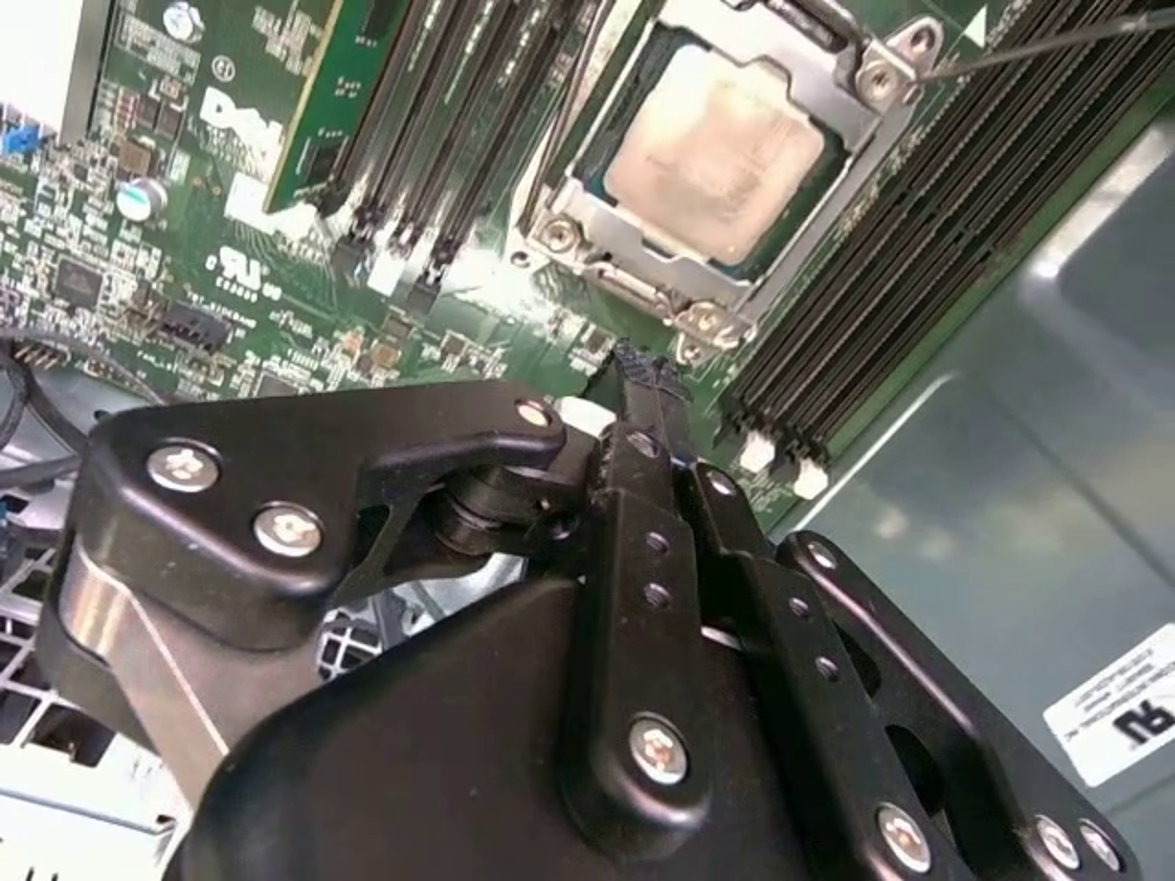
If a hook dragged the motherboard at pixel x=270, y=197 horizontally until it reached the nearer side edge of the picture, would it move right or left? left
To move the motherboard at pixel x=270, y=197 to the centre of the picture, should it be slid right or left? right
